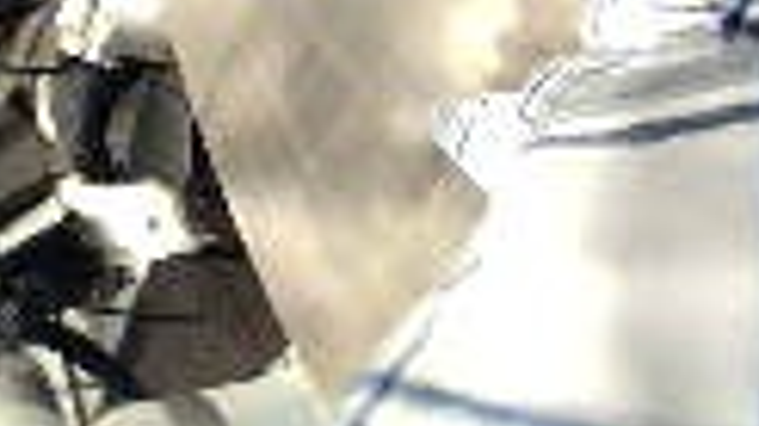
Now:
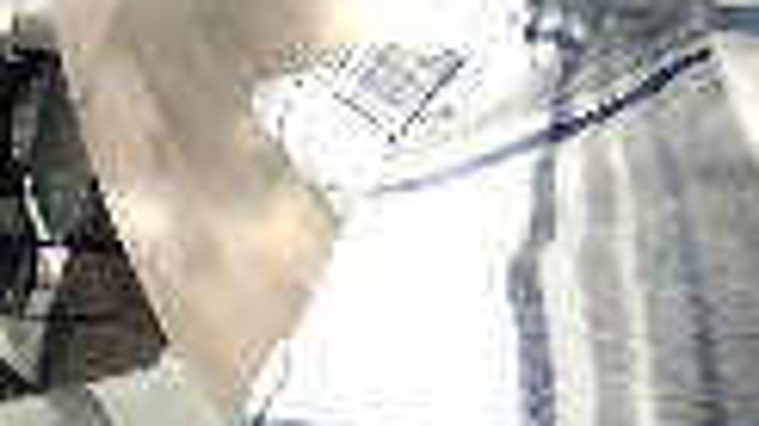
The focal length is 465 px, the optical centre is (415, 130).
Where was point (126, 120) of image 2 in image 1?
[255, 118]
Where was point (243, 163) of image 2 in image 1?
[386, 164]
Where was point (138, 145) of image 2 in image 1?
[267, 143]
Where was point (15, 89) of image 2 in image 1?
[115, 95]
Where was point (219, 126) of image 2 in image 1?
[359, 126]
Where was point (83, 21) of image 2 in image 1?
[199, 30]
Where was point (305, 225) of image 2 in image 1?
[457, 229]
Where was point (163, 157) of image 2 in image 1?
[293, 156]
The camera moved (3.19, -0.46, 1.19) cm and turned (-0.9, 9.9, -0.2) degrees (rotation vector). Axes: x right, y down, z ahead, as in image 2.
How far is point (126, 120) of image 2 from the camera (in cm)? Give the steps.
Match in image 1: (255, 118)
Lens distortion: too large to triangulate
Depth ~ 34.8 cm
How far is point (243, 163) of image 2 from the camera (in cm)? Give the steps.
Match in image 1: (386, 164)
Lens distortion: small
With the camera's turn undone = (386, 164) rotated by (0.9, -9.9, 0.2) degrees = (304, 157)
Parallax in x = 304 - 243 = 61 px
Pixels from centre = 304 - 415 = -111 px
Depth = (focal length * move right - pixels from centre * move ahead) / parallax = (465 * 3.19 - (-111) * 1.19) / 61 = (1483.35 - (-132.09)) / 61 = 1615.44 / 61 = 26.5 cm
